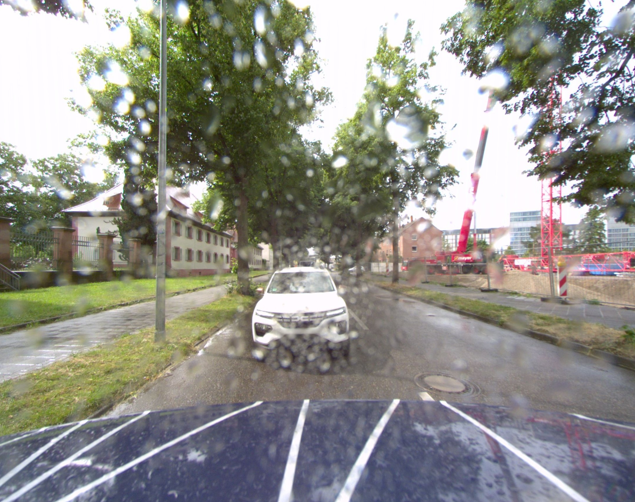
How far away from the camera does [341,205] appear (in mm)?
25717

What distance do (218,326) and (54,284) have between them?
15410 millimetres

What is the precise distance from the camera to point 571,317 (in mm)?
7523

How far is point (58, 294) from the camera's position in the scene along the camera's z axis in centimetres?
1166

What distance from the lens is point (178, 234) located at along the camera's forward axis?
3079 centimetres

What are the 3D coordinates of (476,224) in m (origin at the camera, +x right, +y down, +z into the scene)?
(26.54, -4.34, 46.47)

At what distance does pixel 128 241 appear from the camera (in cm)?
2256

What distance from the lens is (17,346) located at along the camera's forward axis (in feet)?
15.9

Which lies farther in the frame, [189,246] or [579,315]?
[189,246]

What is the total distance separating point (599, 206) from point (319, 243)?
69199 mm

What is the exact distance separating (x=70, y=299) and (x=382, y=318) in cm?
1157

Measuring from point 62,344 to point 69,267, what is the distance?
15404 mm

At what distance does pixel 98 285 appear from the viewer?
16586 mm

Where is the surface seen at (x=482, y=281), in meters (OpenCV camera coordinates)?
(21.87, 4.11, 36.31)

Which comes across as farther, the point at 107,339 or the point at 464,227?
the point at 464,227

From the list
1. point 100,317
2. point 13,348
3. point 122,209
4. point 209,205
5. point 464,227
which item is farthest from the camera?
point 464,227

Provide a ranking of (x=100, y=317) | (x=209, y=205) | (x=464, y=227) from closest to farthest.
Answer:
(x=100, y=317) → (x=209, y=205) → (x=464, y=227)

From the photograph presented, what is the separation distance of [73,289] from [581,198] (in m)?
21.1

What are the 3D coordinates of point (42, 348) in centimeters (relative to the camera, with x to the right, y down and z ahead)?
(-527, 186, 476)

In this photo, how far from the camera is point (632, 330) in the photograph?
6.19 metres

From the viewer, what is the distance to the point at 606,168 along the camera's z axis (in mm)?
5561

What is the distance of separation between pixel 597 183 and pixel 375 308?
21.5 feet

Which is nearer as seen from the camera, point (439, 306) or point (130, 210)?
point (439, 306)
